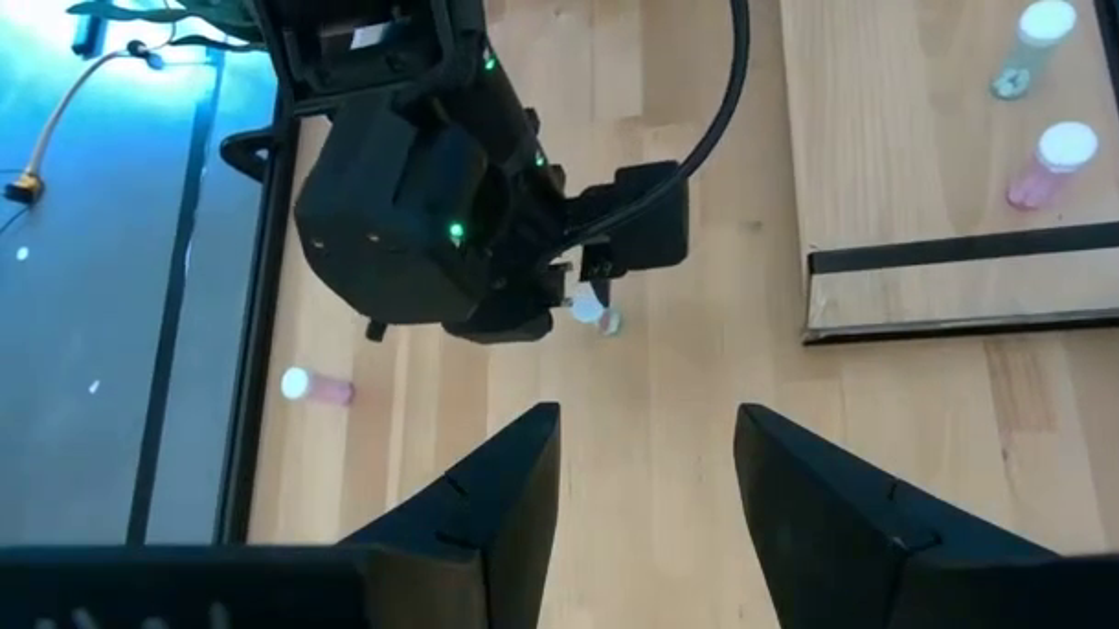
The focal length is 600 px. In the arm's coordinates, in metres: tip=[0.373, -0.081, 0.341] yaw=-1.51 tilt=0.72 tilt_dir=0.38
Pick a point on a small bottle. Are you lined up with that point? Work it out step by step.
Small bottle: pixel (1068, 146)
Where the gripper would land if lowered vertically: (739, 513)
Gap right in the image ≈ 0.198 m
Gap up in the image ≈ 0.183 m
Image right, in the arm's axes = (cos(yaw), sin(yaw)) = (cos(-1.51), sin(-1.51)) = (0.061, -0.998)
Image up, in the arm's axes = (-sin(yaw), cos(yaw)) = (0.998, 0.061)
Move = gap right × image right + gap up × image up = 0.198 × (0.061, -0.998) + 0.183 × (0.998, 0.061) = (0.195, -0.186) m
New position = tip + move = (0.373, -0.081) + (0.195, -0.186) = (0.568, -0.267) m
Length of the move = √(0.195² + (-0.186)²) = 0.269 m
Lined up (within 0.02 m)? 0.269 ≥ 0.02, so no
